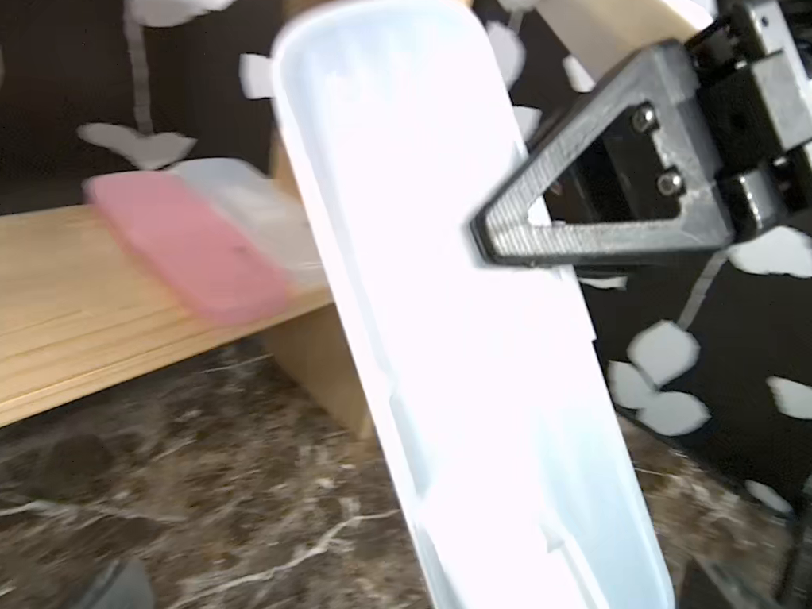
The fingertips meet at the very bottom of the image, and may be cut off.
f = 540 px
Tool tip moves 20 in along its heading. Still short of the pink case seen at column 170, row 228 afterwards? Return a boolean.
false

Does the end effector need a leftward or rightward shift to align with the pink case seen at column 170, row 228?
left

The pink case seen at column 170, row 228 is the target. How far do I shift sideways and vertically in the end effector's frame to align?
left 7.7 in; down 2.4 in

